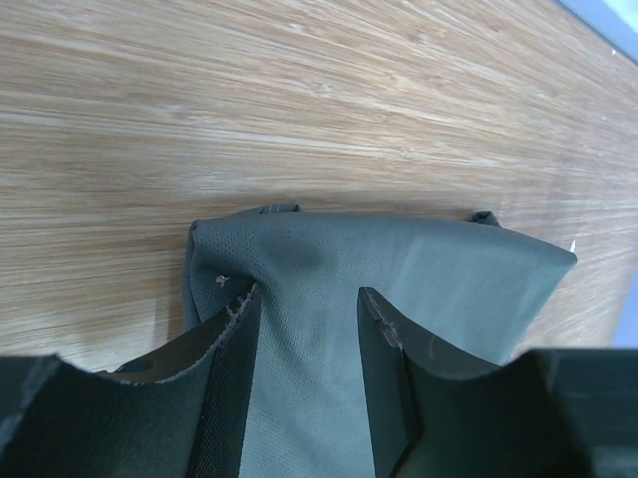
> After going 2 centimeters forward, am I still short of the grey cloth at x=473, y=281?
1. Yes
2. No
1. Yes
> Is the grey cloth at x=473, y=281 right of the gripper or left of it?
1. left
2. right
2. right
